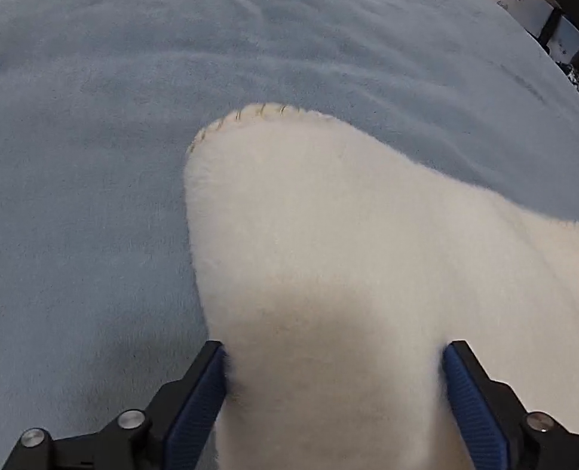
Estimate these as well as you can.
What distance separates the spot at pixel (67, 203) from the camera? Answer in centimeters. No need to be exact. 19 centimeters
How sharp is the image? Slightly soft and blurry
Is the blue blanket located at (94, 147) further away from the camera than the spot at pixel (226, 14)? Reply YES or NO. NO
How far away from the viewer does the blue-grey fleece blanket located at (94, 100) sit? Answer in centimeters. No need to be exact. 24 centimeters
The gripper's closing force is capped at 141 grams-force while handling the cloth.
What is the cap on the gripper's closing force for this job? The closing force is capped at 141 grams-force.
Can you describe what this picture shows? A soft cream cloth with a stitched edge lies on a blue-grey fabric surface, with two dark gripper fingers at the bottom of the view.
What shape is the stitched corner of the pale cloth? It is rounded.
